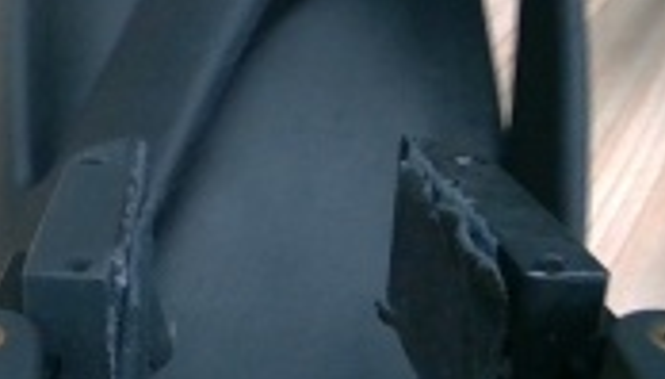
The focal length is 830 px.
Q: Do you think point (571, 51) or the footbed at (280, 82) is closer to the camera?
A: The footbed at (280, 82).
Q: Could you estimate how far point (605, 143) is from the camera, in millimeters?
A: 224 millimeters.
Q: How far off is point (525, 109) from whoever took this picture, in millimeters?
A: 215 millimeters.
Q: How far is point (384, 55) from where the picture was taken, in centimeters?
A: 19.9 centimeters.
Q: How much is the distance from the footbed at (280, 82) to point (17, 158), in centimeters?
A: 6.1 centimeters.
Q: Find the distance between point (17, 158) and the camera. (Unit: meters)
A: 0.154 meters.
